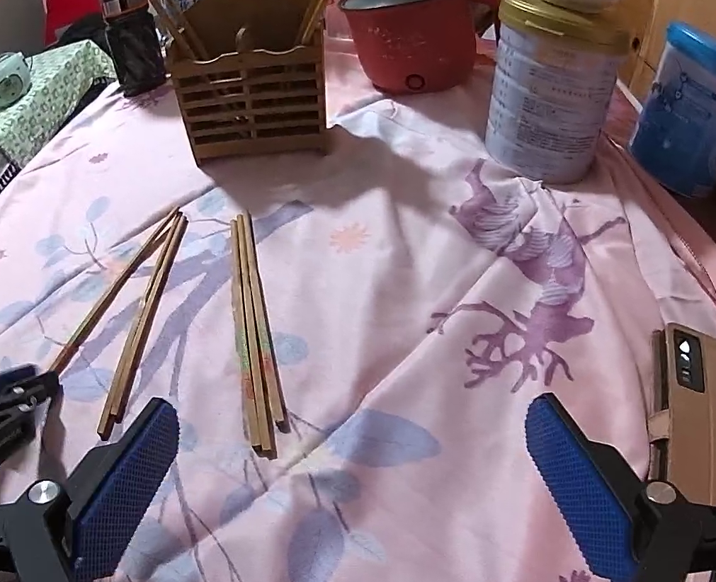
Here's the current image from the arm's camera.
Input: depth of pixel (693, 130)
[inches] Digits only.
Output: 13.1
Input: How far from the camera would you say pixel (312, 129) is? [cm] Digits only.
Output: 41.3
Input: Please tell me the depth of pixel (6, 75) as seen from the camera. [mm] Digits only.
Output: 1139
